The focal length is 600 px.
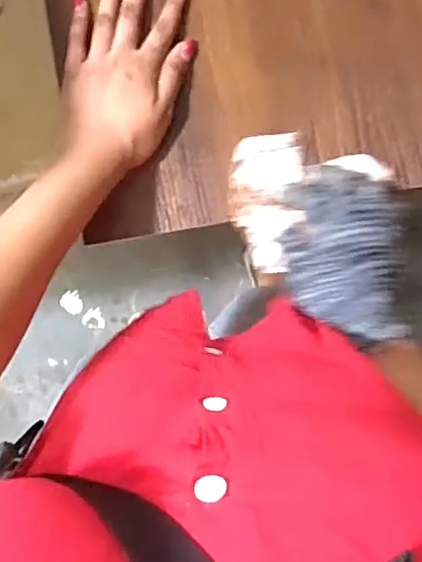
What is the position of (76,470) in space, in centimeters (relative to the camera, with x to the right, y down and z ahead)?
(-7.2, 10.0, 32.0)

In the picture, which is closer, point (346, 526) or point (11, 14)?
point (346, 526)

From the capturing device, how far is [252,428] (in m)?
0.291

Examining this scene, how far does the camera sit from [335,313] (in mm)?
440

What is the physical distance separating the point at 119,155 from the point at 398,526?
31.7 centimetres

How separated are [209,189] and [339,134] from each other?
11.6cm

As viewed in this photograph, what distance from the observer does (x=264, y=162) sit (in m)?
0.481

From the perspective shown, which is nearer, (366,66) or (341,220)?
(341,220)

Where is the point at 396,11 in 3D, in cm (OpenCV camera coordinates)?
(15.4, -22.7, 50.3)

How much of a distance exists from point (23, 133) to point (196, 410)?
1.058ft

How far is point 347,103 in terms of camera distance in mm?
500

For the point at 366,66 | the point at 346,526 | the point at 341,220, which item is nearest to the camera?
the point at 346,526

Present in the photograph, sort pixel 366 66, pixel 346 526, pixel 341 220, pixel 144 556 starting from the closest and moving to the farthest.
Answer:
pixel 346 526
pixel 144 556
pixel 341 220
pixel 366 66

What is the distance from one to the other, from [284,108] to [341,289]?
16.5 cm

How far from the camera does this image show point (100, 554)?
8.26 inches

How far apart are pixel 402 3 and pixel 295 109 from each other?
0.413 ft

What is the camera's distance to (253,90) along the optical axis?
1.641 feet

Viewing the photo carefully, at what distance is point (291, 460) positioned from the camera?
261 millimetres

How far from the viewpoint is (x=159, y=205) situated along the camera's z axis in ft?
1.626

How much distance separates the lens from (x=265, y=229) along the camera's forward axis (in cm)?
48.2

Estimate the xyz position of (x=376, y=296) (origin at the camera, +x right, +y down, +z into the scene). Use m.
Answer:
(0.115, 0.009, 0.440)

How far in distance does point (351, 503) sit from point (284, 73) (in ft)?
1.213
